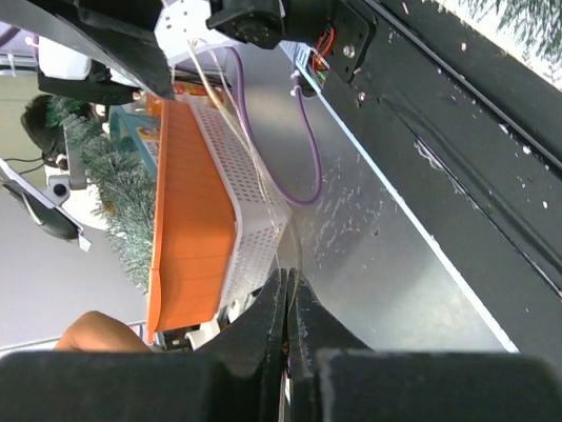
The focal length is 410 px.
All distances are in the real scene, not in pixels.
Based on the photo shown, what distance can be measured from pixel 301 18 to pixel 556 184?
0.329 meters

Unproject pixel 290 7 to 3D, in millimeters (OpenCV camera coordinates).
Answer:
(11, -230, 470)

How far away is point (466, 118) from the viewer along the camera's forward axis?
1.149 feet

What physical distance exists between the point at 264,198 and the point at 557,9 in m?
0.423

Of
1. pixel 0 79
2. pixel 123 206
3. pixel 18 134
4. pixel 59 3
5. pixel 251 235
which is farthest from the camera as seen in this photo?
pixel 18 134

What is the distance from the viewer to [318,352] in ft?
0.236

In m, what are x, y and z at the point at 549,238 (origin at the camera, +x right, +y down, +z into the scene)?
(0.197, 0.020, 0.294)

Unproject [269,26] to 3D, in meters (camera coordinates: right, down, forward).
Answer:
(-0.012, -0.200, 0.452)

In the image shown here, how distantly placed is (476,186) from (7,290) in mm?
2239

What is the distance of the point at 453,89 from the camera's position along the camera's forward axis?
361mm

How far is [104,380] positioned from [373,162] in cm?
45.1

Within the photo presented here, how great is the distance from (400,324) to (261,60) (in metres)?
0.486

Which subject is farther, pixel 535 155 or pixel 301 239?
pixel 301 239

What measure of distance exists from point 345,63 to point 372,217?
0.599 feet

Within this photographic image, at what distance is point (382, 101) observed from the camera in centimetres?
44.0

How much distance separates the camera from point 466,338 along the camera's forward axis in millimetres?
364

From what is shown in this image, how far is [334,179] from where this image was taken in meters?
0.534

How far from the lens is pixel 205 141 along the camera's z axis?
0.652 m

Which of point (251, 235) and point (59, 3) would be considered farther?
point (251, 235)

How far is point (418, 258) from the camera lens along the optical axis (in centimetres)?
41.0

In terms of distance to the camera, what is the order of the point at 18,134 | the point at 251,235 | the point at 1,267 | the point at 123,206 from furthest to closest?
the point at 18,134 → the point at 1,267 → the point at 123,206 → the point at 251,235

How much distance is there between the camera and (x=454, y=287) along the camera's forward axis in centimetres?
37.3

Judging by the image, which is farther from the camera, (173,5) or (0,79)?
(0,79)
